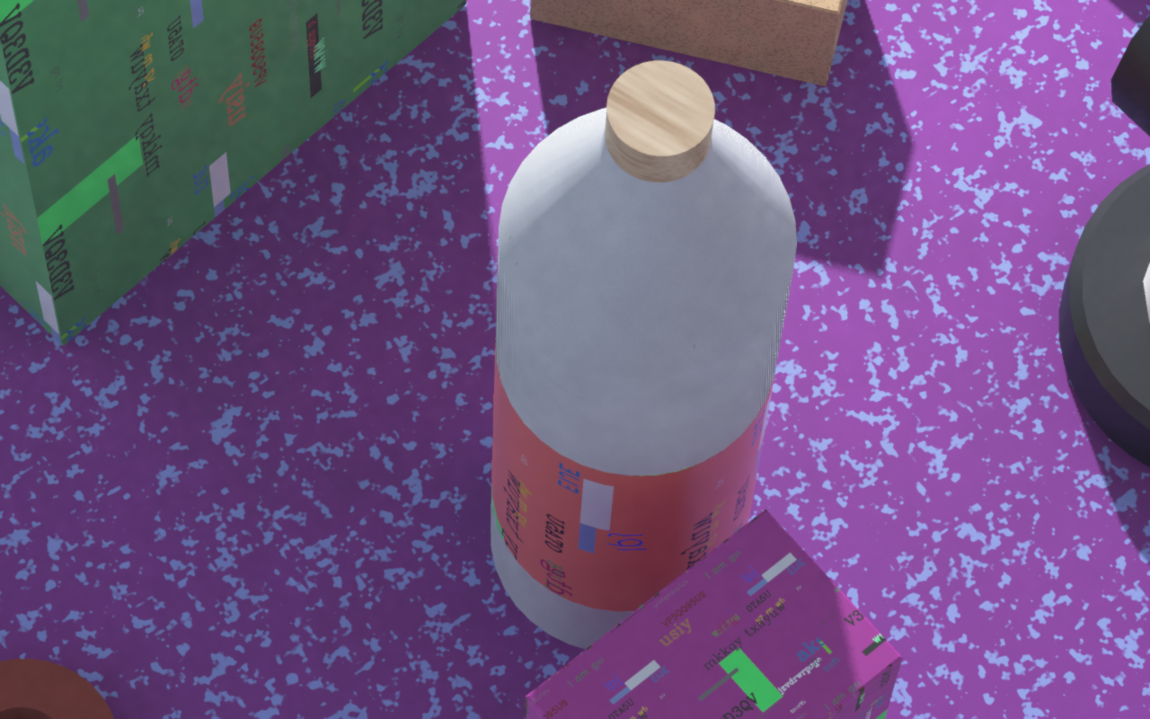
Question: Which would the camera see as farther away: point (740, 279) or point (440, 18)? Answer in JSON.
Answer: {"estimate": "point (440, 18)"}

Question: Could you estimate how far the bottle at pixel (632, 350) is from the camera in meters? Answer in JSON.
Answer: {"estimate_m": 1.16}

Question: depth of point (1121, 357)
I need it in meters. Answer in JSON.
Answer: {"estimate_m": 1.39}

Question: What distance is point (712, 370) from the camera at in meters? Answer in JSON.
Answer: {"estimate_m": 1.17}

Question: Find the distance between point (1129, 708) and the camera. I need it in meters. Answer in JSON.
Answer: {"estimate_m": 1.37}

